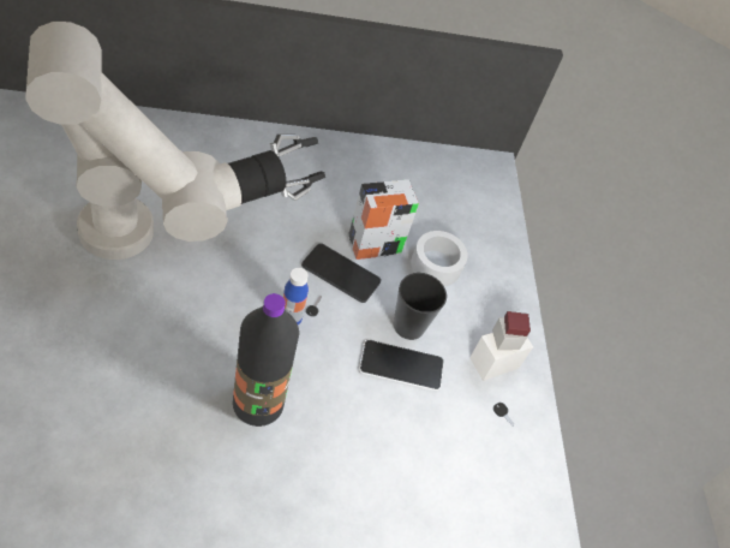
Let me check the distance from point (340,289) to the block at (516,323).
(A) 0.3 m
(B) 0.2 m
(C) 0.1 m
A

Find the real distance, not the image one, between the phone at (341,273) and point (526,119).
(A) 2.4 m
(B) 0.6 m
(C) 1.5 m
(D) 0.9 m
B

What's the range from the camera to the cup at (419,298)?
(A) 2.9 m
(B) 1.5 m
B

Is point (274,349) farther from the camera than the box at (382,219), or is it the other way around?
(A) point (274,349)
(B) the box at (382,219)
B

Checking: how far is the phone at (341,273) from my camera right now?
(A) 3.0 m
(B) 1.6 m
B

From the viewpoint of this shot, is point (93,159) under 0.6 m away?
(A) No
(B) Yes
A

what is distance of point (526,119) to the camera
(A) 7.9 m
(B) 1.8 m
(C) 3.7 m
B

